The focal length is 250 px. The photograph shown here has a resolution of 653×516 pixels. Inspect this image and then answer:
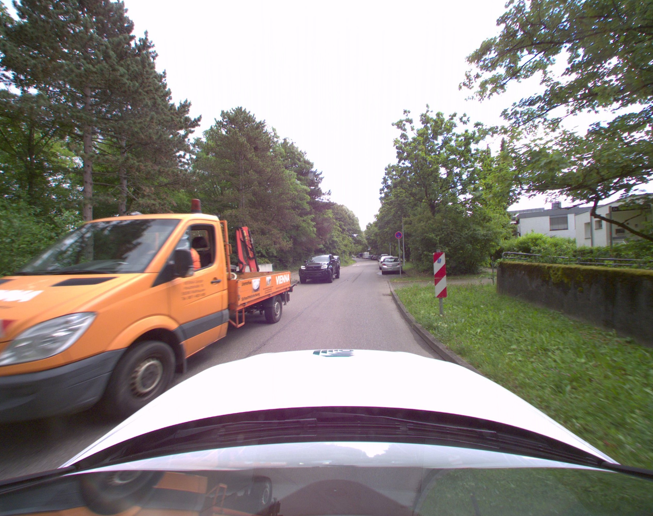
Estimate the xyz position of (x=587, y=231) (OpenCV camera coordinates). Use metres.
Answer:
(21.06, -2.09, 19.75)

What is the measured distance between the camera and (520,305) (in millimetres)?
5871

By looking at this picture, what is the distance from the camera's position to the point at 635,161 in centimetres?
497

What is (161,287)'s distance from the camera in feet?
9.33

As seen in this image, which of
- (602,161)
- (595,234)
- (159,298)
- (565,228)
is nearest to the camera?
(159,298)

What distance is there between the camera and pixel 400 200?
60.1ft

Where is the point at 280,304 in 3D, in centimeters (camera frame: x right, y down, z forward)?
(-119, 119, 645)

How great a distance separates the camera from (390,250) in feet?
215

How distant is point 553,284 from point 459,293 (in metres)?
2.56

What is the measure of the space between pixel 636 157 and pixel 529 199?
171cm

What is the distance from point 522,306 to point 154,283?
23.2ft

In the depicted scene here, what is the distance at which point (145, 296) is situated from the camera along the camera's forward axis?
8.73ft

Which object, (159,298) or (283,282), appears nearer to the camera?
(159,298)

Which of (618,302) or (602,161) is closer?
(618,302)

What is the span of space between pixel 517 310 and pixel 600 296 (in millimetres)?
1449

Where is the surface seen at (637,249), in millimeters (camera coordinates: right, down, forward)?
(7525, -207, 5904)

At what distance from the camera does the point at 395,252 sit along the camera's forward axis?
196 ft

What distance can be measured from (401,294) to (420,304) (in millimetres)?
2704

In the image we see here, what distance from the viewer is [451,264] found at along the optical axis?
14.8 meters

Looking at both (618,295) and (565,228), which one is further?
(565,228)

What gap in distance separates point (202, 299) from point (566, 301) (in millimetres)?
6618

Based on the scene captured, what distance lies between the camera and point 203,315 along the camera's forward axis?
11.6ft

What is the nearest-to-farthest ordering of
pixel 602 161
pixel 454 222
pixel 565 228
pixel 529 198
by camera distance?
pixel 602 161 < pixel 529 198 < pixel 454 222 < pixel 565 228
